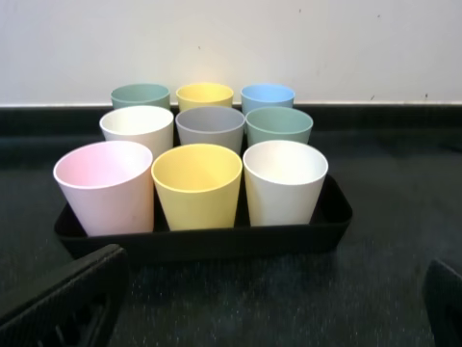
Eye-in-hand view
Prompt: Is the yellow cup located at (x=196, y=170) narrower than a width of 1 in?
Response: No

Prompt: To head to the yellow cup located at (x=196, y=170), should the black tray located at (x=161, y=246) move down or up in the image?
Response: Up

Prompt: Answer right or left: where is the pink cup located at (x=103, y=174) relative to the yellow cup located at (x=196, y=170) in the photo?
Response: Left

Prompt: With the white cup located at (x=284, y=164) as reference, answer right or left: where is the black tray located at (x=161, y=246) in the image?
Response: Left

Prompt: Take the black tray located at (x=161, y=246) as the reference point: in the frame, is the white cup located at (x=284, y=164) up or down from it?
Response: Up

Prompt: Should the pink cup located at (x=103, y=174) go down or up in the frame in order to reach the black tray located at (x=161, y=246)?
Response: Down

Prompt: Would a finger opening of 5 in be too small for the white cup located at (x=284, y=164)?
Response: No

